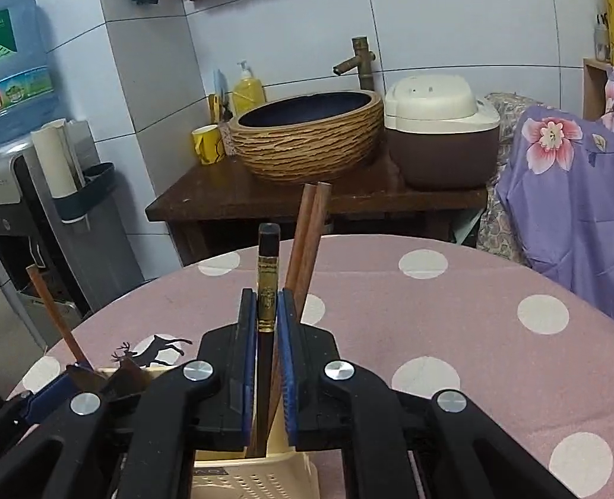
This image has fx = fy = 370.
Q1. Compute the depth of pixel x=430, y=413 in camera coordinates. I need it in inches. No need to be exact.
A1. The camera is 3 in from pixel x=430, y=413.

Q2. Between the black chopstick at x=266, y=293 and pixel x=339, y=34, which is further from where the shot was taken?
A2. Pixel x=339, y=34, it's more distant.

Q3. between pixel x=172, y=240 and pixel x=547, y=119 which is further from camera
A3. Pixel x=172, y=240 lies farther out.

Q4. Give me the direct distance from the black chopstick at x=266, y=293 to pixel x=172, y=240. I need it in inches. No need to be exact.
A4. About 36 in apart.

